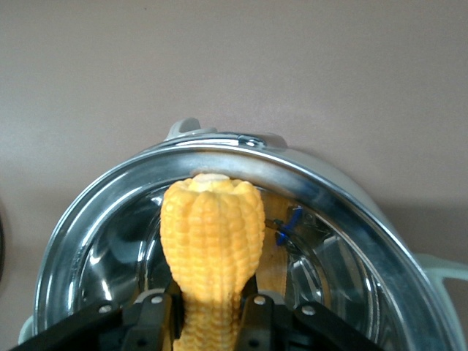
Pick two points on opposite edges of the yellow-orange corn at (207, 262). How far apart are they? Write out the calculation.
Real size ≈ 4.2 cm
Edge pixels: (167, 262), (259, 262)
Apparent size = 259 - 167 = 92 px
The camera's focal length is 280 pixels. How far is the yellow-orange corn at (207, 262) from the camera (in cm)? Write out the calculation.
Depth = focal length × real size / apparent size = 280 × 4.2 / 92 = 12.8 cm
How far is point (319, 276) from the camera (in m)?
0.178
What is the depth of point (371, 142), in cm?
24.0
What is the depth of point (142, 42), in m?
0.301
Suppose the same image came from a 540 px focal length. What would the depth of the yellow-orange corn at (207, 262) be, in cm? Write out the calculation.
Depth = focal length × real size / apparent size = 540 × 4.2 / 92 = 24.7 cm
